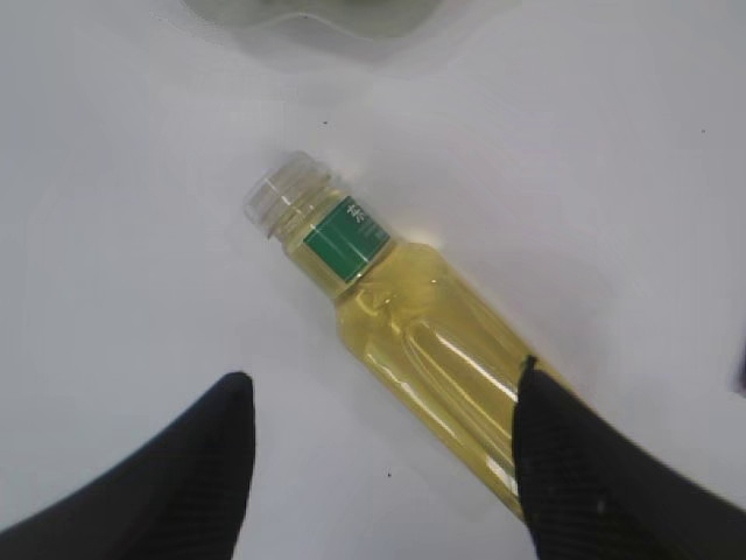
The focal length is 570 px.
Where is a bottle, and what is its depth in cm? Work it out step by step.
Position in the image: (413, 321)
Opposite edges: (371, 369), (462, 277)
Size in the image = √((462 − 371)² + (369 − 277)²) = 129 px
True size ≈ 5.9 cm
Depth = focal length × true size ÷ size in the image = 570 × 5.9 ÷ 129 = 26.1 cm
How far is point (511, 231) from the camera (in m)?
0.294
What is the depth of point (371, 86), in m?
0.286
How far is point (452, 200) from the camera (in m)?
0.292
